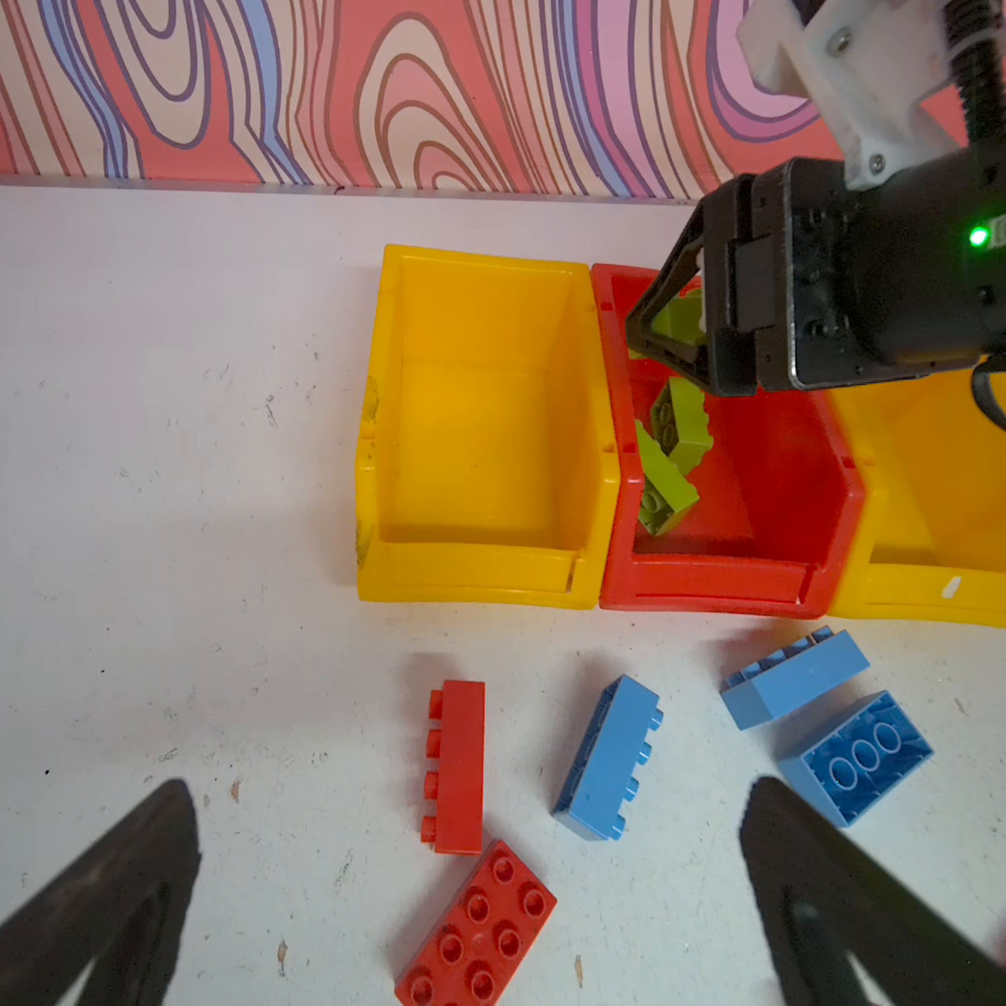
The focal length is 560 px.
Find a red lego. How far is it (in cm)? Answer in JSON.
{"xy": [462, 969], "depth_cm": 22.0}
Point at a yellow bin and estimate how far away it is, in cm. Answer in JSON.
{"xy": [484, 479], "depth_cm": 34.2}
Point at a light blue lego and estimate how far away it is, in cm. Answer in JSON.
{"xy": [602, 784], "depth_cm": 24.3}
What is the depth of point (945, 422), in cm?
35.1
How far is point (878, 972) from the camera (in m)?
0.06
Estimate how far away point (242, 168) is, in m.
0.47
